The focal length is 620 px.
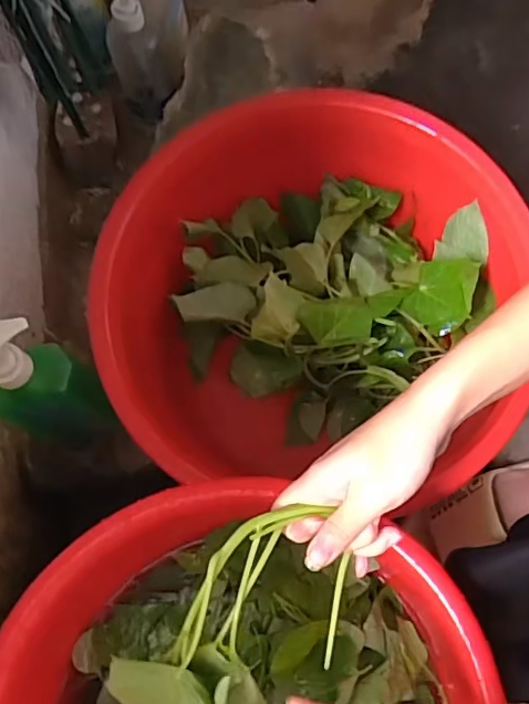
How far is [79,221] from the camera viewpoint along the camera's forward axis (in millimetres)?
931

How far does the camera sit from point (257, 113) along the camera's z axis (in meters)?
0.603

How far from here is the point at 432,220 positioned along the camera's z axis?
0.662 meters

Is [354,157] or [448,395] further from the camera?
[354,157]

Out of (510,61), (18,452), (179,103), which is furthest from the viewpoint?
(510,61)

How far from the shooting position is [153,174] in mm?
625

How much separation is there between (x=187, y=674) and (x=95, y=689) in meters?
0.222

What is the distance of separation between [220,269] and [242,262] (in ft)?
0.076

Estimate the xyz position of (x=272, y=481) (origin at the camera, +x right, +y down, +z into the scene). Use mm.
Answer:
(7, 93, 425)

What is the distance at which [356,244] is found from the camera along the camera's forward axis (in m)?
0.670

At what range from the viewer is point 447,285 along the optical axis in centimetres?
57.8

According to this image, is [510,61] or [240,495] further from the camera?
[510,61]

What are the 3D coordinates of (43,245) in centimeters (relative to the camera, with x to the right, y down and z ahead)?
(-28.2, -12.7, 86.5)

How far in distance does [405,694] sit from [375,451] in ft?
0.782

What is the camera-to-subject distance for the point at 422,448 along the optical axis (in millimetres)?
319

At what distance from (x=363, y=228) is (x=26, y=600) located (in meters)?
0.460

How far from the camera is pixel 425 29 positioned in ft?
3.259

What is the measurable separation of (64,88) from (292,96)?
12.05 inches

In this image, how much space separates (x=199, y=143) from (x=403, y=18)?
0.585 meters

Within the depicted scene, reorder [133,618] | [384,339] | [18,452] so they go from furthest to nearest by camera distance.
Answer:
[18,452] > [384,339] > [133,618]

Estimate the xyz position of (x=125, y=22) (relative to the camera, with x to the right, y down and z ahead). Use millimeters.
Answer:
(-163, -388, 853)

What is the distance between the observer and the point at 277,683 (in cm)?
43.5

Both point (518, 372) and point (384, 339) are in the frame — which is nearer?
point (518, 372)
